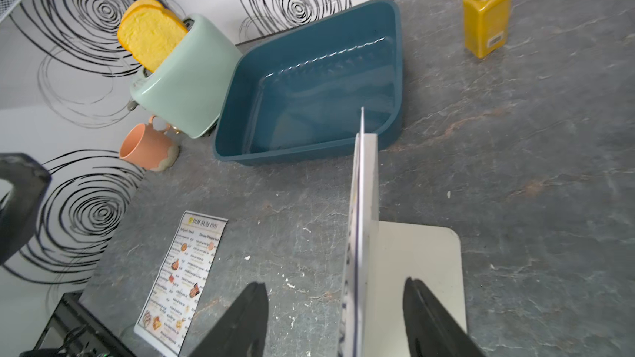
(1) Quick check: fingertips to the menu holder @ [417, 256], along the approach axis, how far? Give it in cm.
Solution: 14.7
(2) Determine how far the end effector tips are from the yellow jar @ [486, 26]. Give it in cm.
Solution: 36.3
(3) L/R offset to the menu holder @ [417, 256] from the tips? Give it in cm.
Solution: 9.5 right
